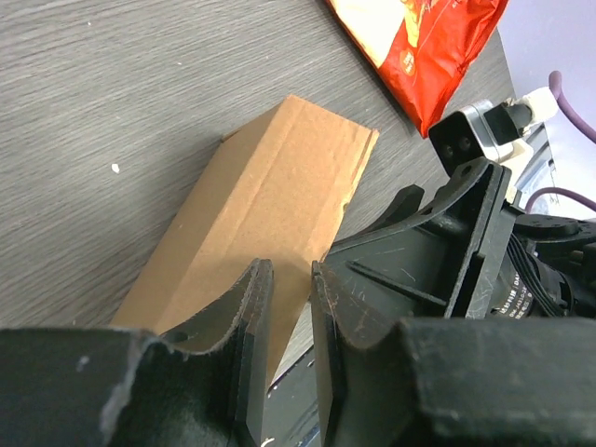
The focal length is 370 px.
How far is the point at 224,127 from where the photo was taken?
25.8 cm

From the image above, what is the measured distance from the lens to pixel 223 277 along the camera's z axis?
0.508 ft

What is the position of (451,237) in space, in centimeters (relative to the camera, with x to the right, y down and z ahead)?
(7.6, 0.6, 18.2)

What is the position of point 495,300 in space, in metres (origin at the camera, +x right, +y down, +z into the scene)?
(0.104, 0.039, 0.192)

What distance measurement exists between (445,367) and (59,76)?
0.798ft

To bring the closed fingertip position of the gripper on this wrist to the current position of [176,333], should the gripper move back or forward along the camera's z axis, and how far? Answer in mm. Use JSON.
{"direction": "back", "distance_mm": 74}

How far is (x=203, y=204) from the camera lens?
0.641ft

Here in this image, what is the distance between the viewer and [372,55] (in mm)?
318

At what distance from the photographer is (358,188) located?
33.2 centimetres

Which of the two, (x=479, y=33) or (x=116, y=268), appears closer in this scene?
(x=116, y=268)

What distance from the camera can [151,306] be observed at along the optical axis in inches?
6.60

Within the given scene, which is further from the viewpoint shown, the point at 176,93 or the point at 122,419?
the point at 176,93

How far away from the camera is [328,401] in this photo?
7.7 centimetres

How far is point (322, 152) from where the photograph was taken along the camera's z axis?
174 mm

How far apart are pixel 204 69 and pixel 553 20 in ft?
1.574

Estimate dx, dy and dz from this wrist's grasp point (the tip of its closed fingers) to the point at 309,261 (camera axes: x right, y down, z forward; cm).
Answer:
(0.8, -0.2, 1.3)

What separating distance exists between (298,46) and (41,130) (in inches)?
7.67

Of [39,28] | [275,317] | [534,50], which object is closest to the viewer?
[275,317]

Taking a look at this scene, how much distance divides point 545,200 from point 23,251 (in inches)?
25.92

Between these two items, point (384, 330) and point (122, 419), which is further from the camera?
point (384, 330)

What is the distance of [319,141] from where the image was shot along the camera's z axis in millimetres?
175

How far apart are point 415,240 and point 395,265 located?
1.7cm

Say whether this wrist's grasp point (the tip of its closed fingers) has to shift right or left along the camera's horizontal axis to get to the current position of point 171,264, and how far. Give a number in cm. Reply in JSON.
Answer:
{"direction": "left", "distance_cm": 5.9}

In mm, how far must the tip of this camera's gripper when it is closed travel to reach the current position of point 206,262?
37

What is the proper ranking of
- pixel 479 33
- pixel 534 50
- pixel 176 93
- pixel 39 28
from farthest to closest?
pixel 534 50 → pixel 479 33 → pixel 176 93 → pixel 39 28

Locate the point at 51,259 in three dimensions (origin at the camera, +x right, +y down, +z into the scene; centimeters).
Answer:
(-13.6, 1.9, 19.9)

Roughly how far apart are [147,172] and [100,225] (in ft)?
0.140
